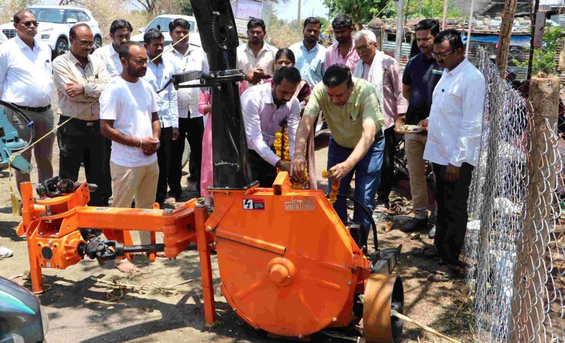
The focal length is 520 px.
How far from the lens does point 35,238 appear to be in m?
4.04

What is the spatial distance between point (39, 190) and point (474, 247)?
3567 millimetres

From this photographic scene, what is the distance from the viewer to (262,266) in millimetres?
3506

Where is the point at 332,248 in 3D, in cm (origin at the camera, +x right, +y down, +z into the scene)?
(32, 49, 333)

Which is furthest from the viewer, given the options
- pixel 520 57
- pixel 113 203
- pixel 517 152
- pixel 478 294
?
pixel 520 57

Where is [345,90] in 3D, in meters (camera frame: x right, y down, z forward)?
(0.52, -0.66, 4.25)

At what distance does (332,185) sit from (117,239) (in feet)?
5.94

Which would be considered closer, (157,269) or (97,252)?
(97,252)

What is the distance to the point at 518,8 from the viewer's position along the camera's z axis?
1441cm

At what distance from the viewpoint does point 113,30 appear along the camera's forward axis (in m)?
6.42

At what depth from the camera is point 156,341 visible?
12.0 ft

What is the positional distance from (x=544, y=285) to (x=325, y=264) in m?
1.41

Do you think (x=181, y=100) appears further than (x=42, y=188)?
Yes

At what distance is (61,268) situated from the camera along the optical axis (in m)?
3.99

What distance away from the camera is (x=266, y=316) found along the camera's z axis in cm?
356

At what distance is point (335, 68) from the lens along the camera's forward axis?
166 inches

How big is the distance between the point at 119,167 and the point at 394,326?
2670 millimetres

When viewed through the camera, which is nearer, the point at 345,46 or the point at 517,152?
the point at 517,152

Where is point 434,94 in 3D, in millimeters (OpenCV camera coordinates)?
(1377, -694, 4742)

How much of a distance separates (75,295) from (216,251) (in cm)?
149

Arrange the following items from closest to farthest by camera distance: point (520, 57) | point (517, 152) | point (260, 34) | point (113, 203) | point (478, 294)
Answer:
point (517, 152), point (478, 294), point (113, 203), point (260, 34), point (520, 57)

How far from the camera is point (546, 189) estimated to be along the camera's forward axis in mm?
2182

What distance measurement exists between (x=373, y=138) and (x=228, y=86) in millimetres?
1427
